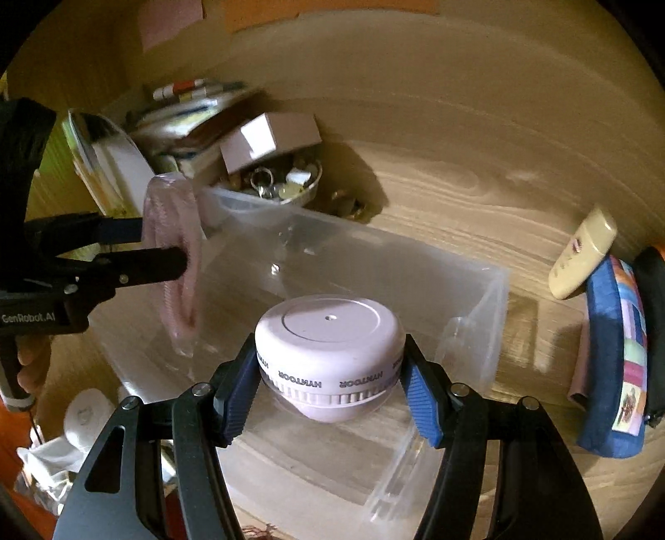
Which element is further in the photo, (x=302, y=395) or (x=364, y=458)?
(x=364, y=458)

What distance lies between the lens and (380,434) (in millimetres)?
145

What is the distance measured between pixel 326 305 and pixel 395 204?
0.624ft

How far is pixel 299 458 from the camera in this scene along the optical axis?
0.14 m

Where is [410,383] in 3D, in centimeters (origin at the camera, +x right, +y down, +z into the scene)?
(3.2, 4.2, 9.1)

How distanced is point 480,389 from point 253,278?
8.01 inches

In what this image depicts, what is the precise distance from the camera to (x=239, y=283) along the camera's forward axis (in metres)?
0.23

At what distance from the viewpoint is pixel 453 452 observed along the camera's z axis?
47 millimetres

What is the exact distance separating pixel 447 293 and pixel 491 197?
4.81 inches

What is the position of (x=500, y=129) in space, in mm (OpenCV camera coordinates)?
(140, -119, 149)

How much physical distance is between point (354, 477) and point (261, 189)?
0.24 meters

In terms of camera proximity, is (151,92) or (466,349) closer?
(466,349)

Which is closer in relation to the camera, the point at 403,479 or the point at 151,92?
the point at 403,479

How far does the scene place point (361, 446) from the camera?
0.14m

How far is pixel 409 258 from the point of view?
0.492 ft

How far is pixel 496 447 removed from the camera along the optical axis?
4.84 inches

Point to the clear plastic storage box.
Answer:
[478,291]

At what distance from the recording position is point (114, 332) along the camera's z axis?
0.684 feet
